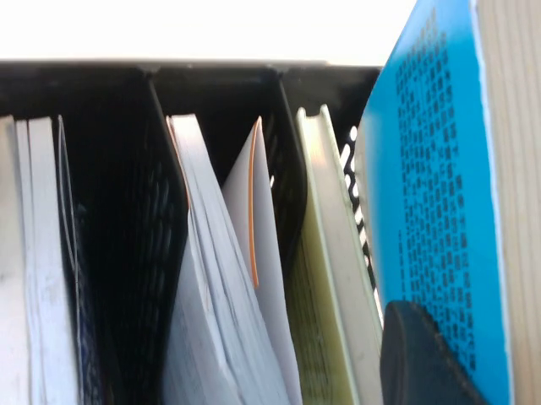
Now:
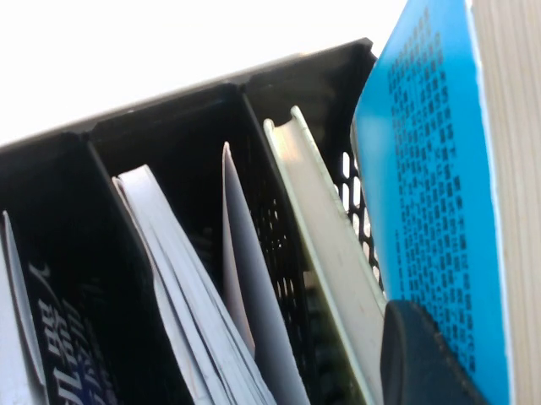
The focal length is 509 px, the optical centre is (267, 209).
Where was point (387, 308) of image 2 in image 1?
on the gripper
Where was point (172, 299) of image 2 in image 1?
[200, 229]
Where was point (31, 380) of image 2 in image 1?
[64, 264]
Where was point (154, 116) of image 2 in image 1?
[205, 76]
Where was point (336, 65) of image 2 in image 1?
[353, 81]
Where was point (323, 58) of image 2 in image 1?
[346, 72]
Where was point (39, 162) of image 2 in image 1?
[102, 84]
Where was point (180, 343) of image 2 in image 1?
[201, 266]
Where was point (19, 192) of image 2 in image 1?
[74, 104]
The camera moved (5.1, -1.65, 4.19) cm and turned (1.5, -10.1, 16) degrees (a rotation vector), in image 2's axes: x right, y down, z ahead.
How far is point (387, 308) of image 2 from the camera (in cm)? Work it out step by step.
In image 1: it moves with the camera, so can't triangulate
Estimated depth ~ 11.0 cm
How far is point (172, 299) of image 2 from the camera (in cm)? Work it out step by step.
In image 1: (200, 229)
Lens distortion: small
Corrected for the turn = (200, 229) rotated by (-1.5, 10.1, -16) degrees = (299, 247)
Parallax in x = 299 - 172 = 127 px
Pixels from centre = 299 - 267 = 32 px
Depth = (focal length * move right - pixels from centre * move ahead) / parallax = (509 * 5.1 - 32 * 4.19) / 127 = (2595.9 - 134.08) / 127 = 2461.82 / 127 = 19.4 cm
